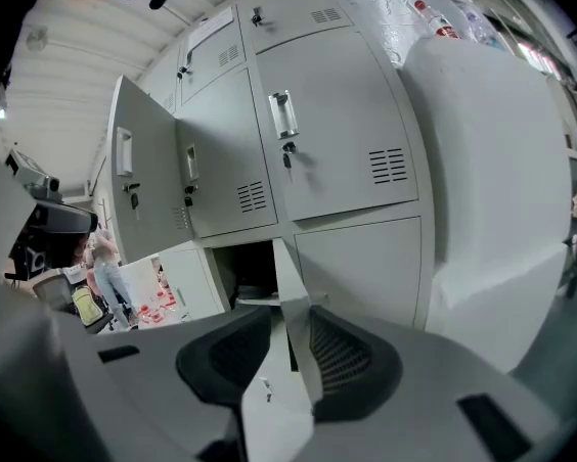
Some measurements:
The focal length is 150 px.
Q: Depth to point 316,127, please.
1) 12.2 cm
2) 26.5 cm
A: 2)
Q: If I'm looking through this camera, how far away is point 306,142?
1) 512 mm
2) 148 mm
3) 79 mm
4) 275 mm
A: 4)
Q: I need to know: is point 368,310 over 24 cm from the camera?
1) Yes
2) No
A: 1)
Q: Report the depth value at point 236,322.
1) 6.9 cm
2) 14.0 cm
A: 1)
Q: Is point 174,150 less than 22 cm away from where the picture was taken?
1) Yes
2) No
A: 2)
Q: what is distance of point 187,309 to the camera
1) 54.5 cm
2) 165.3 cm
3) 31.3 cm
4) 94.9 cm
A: 1)
